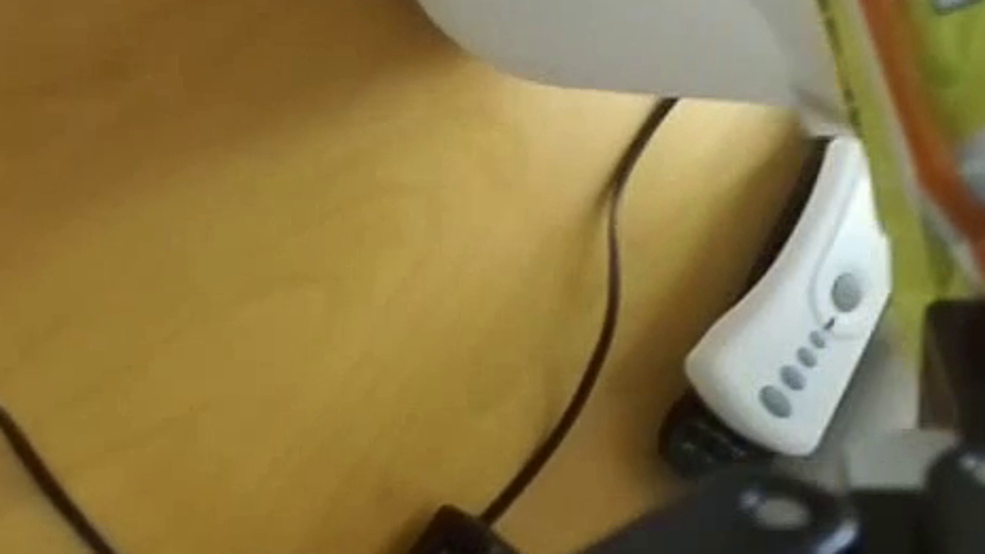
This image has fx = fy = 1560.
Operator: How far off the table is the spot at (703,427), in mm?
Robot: 24 millimetres
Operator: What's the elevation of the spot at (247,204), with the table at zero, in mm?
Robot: 0 millimetres
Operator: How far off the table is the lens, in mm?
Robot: 529 millimetres
